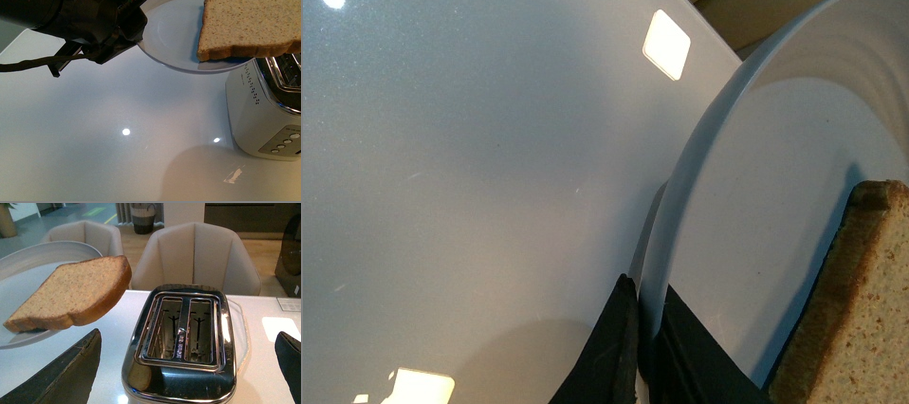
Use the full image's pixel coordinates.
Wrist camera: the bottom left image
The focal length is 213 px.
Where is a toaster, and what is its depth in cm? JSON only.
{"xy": [181, 372], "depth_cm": 26.9}
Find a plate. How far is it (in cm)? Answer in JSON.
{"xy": [32, 256], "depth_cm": 35.2}
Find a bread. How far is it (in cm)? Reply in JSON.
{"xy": [69, 296], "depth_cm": 23.8}
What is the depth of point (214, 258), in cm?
87.7
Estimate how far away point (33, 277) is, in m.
0.336
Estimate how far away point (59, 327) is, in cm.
21.7
